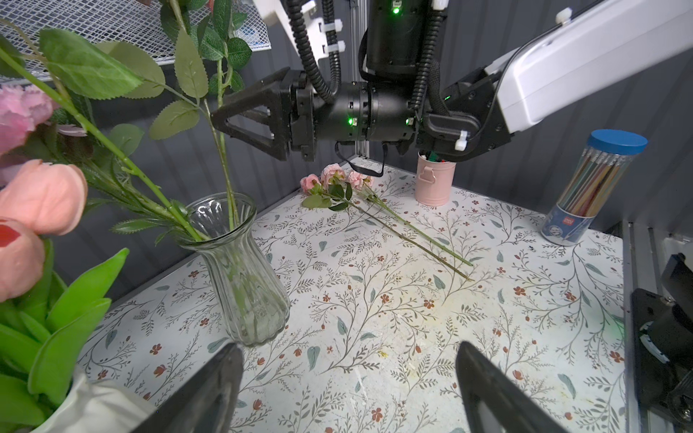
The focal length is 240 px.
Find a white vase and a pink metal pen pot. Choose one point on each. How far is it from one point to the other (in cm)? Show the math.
White vase: pixel (102, 408), depth ~ 19.8 cm
Pink metal pen pot: pixel (434, 173), depth ~ 57.5 cm
Offset across the image ~ 47.4 cm
Depth offset = 57.5 - 19.8 = 37.7 cm
Straight-line distance = sqrt(offset across the image**2 + depth offset**2) = sqrt(47.4**2 + 37.7**2) = 60.6 cm
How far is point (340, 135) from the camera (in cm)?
24.8
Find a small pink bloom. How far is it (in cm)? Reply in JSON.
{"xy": [59, 187], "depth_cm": 14.3}
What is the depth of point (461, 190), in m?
0.670
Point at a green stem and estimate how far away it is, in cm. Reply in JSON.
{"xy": [87, 123], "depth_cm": 17.5}
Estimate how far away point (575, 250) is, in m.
0.487
